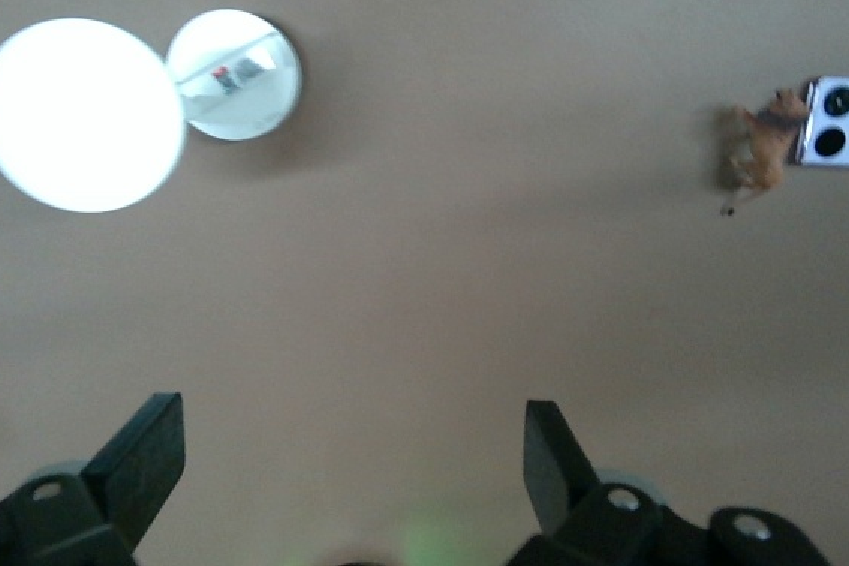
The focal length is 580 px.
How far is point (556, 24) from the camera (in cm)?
55.8
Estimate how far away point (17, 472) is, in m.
0.655
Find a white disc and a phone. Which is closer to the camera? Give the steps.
White disc: at (78, 101), depth ≈ 34.8 cm
Phone: at (833, 131), depth ≈ 56.6 cm
Comparison: 34.8 < 56.6
Closer: white disc
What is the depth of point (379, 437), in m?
0.653
